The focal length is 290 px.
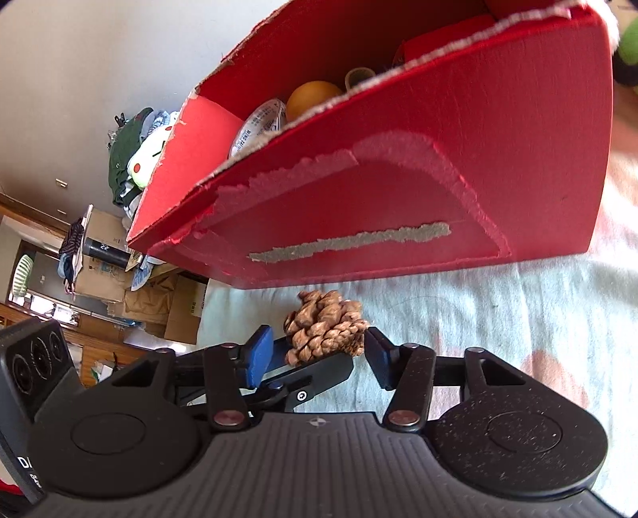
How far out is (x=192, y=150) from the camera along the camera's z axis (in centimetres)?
26.8

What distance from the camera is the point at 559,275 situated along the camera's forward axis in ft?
0.38

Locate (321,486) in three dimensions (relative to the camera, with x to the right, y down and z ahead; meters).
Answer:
(0.001, 0.038, 0.039)

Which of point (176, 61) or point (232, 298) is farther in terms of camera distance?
point (176, 61)

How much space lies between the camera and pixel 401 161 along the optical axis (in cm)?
8.0

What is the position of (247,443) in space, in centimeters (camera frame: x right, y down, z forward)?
(-1.4, 3.6, 4.8)

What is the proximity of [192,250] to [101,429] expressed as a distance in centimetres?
15.3

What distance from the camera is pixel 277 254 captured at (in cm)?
17.3

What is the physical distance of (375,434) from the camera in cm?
5.1

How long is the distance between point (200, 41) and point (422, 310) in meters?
0.76

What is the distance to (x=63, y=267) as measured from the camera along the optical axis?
3.053 feet

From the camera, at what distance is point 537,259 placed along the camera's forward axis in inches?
4.98

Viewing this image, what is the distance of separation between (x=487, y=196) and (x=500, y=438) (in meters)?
0.07

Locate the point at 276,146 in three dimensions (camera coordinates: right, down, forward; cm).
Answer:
(-1.2, -3.2, 8.1)

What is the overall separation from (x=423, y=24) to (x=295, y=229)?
0.662 feet

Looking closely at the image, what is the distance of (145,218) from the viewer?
22.7cm

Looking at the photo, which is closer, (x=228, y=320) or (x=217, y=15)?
(x=228, y=320)

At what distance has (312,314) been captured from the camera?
5.83 inches

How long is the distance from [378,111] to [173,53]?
80.9 cm

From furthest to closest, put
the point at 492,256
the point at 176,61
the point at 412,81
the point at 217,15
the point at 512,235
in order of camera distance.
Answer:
the point at 176,61 > the point at 217,15 > the point at 492,256 > the point at 512,235 > the point at 412,81

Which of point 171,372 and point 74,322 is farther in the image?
point 74,322

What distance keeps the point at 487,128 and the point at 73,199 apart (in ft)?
7.01

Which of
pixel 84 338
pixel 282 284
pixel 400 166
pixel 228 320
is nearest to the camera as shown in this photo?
pixel 400 166
